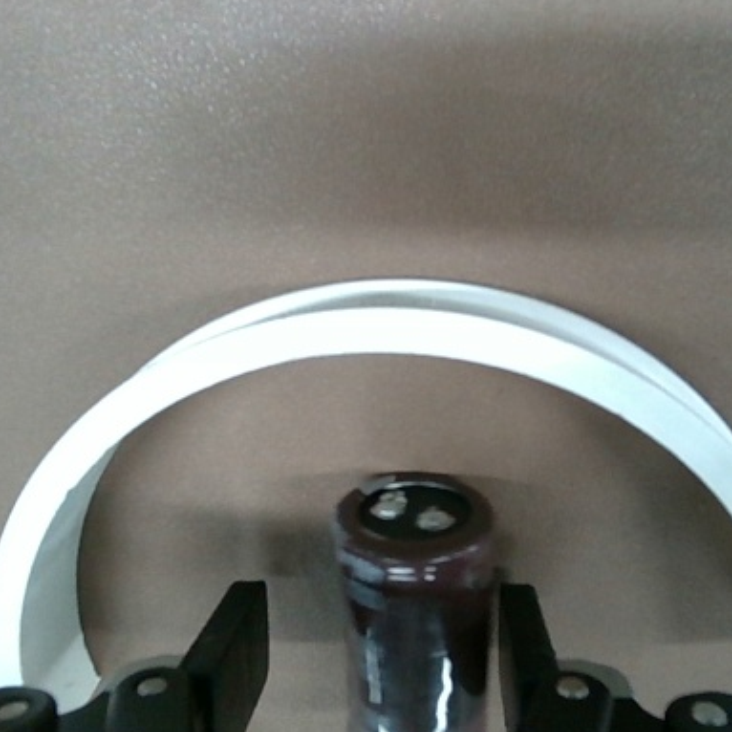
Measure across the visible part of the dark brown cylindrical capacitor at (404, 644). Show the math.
Physical size ≈ 2.7 cm
Endpoints: (348, 648), (487, 639)
Size in the image = √((487 - 348)² + (648 - 639)²) = 139 px
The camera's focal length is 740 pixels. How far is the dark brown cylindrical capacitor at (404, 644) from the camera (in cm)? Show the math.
Depth = focal length · physical size / size in the image = 740 · 2.7 / 139 = 14.4 cm
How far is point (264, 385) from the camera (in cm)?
14.7
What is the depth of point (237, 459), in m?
0.15
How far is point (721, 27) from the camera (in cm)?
12.0
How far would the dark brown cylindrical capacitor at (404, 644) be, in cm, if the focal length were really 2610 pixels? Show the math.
Depth = focal length · physical size / size in the image = 2610 · 2.7 / 139 = 50.7 cm
